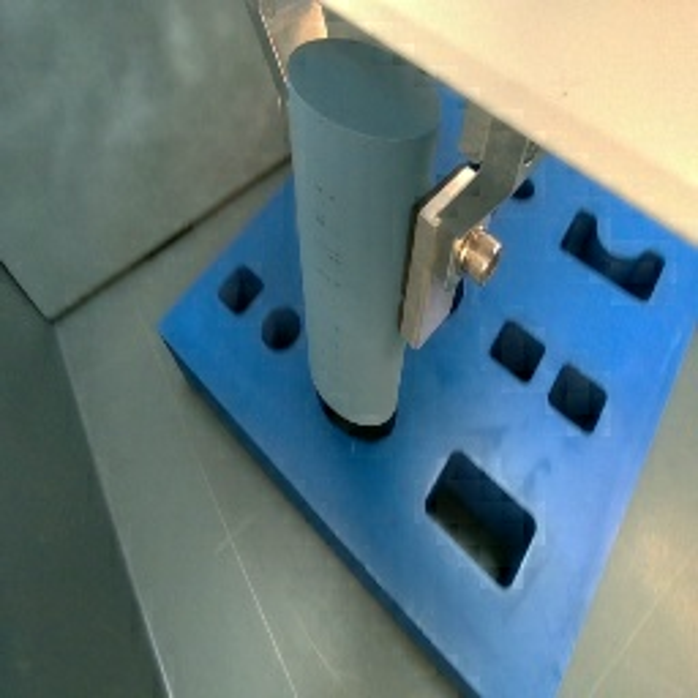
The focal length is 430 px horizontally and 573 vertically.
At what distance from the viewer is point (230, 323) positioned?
236 mm

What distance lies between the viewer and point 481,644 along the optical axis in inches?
6.60

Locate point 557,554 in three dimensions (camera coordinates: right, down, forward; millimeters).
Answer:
(92, 64, 179)

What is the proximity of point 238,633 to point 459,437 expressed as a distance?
135mm

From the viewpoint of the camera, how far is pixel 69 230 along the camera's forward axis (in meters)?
0.298

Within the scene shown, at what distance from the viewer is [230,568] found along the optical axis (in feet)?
0.760

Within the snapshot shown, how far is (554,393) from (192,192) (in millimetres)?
271

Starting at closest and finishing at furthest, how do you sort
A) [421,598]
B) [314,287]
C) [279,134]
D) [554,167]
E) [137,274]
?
[314,287] → [421,598] → [554,167] → [137,274] → [279,134]

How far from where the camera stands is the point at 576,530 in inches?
7.17

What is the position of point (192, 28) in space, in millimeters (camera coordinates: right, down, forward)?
(-109, -178, 310)

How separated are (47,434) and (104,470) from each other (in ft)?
0.114

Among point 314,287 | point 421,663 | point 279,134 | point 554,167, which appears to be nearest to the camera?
point 314,287

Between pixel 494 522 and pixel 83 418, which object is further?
pixel 83 418

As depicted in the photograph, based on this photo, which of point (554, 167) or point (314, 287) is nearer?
point (314, 287)

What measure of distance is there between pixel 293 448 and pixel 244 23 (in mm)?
258

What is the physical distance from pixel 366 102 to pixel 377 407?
8.8 centimetres

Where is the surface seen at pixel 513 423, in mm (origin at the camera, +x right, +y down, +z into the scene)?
(83, 26, 203)

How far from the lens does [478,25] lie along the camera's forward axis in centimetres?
6.4

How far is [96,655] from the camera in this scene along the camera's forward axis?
19.1cm

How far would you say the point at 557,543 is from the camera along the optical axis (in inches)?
7.10

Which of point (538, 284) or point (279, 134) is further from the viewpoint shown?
point (279, 134)

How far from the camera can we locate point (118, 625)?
0.211m

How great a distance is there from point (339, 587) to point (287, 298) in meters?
0.120
